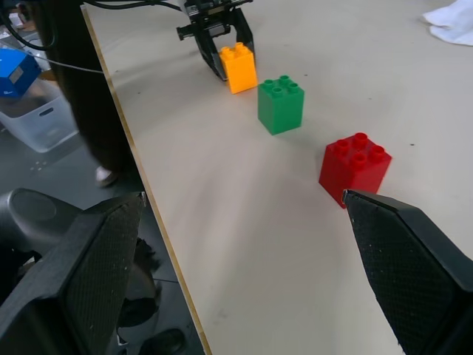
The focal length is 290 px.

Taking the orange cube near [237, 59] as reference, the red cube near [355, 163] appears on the right side in the photo.
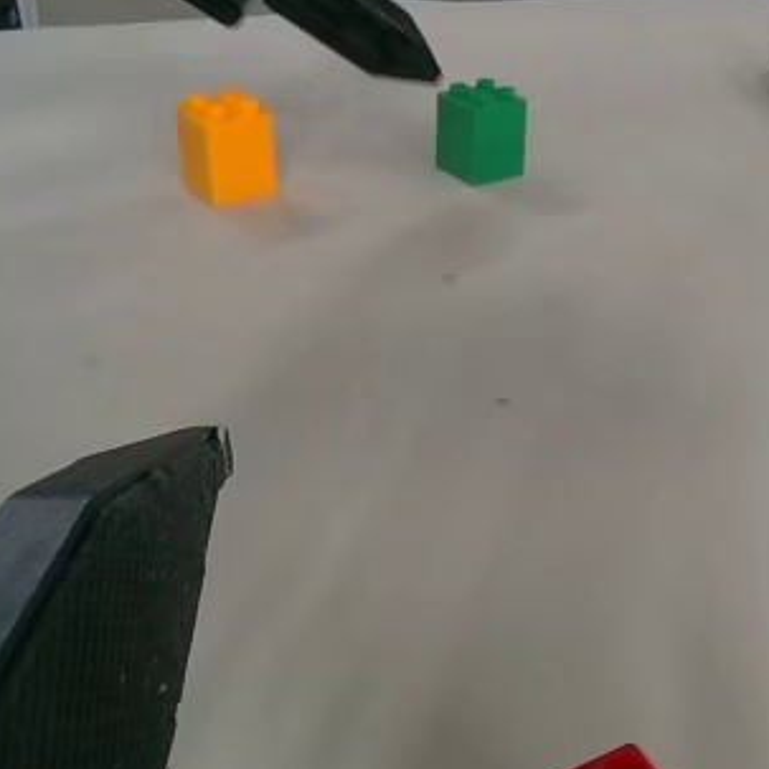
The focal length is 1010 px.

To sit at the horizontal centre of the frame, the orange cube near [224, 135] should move right.
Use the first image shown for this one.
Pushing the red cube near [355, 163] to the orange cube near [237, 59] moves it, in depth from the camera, farther
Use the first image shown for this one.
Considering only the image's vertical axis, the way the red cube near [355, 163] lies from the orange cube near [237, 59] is down.
